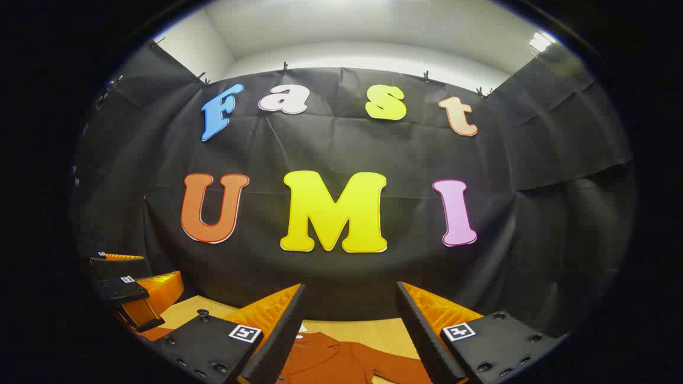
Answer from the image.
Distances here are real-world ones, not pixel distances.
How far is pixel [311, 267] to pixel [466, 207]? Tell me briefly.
25.5 inches or so.
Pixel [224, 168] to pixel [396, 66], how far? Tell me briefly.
Straight line: 45.2 inches.
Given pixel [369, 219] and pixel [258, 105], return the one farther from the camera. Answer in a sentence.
The farther one is pixel [258, 105].
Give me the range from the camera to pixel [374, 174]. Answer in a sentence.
That's 26.6 inches.
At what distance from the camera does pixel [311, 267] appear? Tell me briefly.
Close to 22.9 inches.
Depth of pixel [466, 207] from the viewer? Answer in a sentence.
I'd estimate 25.5 inches.
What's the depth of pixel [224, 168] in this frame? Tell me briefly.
About 25.5 inches from the camera.
